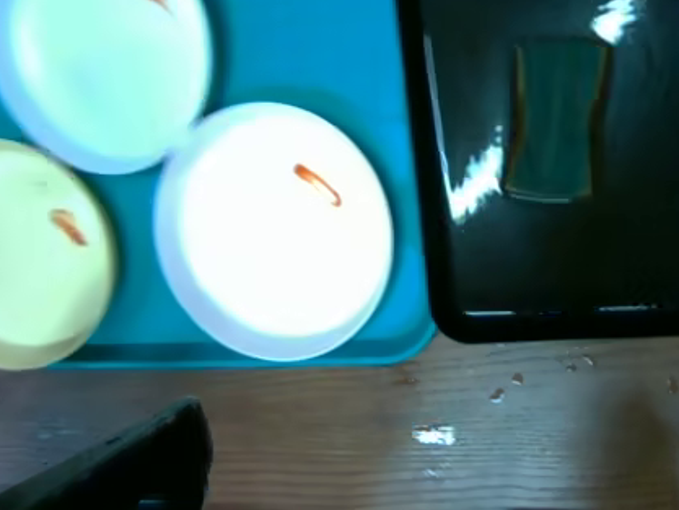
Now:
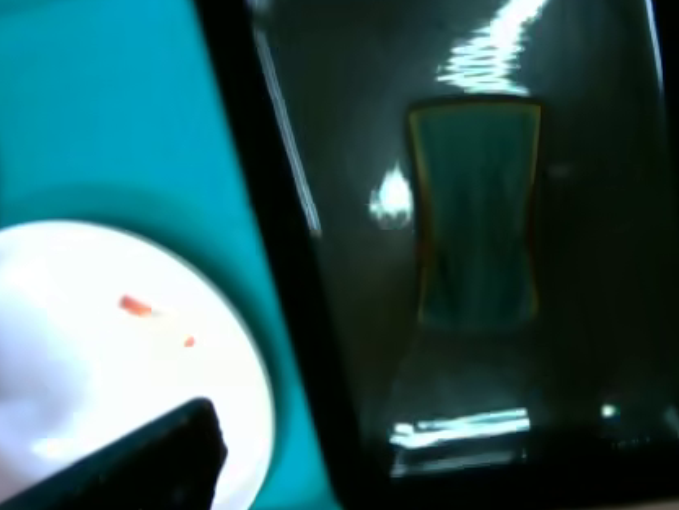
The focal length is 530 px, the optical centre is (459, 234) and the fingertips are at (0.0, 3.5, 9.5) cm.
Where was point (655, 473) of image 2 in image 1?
[658, 324]
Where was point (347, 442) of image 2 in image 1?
[443, 271]
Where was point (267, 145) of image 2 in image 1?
[419, 59]
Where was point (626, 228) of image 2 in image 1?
[659, 139]
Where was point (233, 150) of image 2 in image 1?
[401, 56]
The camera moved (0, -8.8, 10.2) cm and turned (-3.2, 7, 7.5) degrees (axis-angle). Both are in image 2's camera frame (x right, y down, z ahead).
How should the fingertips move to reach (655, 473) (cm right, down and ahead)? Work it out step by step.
Same point in image 1: (658, 324)
Lens distortion: small
With the camera's turn undone = (658, 324) rotated by (3.2, -7, -7.5) degrees = (594, 270)
Disparity in y = 270 - 473 = -203 px
Pixels from centre = 270 - 234 = 36 px
Depth = (focal length × move down - pixels from centre × move ahead) / disparity = (530 × (-8.8) - 36 × 10.2) / (-203) = (-4664 - 367.2) / (-203) = -5031.2 / (-203) = 24.8 cm
Right of the camera ≈ 9.3 cm
Down from the camera ≈ 11.3 cm
Offset = (right, down, depth) - fingertips = (9.3, 11.3, 24.8) - (0.0, 3.5, 9.5) = (9.3, 7.8, 15.3) cm
If I closed now, would that point be between the fingertips? no
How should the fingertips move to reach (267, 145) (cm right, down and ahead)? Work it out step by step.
Same point in image 1: (419, 59)
Lens distortion: small
With the camera's turn undone = (419, 59) rotated by (3.2, -7, -7.5) degrees = (326, 33)
Disparity in y = 33 - 145 = -112 px
Pixels from centre = 33 - 234 = -201 px
Depth = (focal length × move down - pixels from centre × move ahead) / disparity = (530 × (-8.8) - (-201) × 10.2) / (-112) = (-4664 - (-2050.2)) / (-112) = -2613.8 / (-112) = 23.3 cm
Right of the camera = (x - centre x) × depth / focal length = (267 - 459) × 23.3 / 530 = -8.4 cm
Down from the camera = (y - centre y) × depth / focal length = (145 - 234) × 23.3 / 530 = -3.9 cm
Offset = (right, down, depth) - fingertips = (-8.4, -3.9, 23.3) - (0.0, 3.5, 9.5) = (-8.4, -7.4, 13.8) cm
If I closed now, would that point be between the fingertips? no
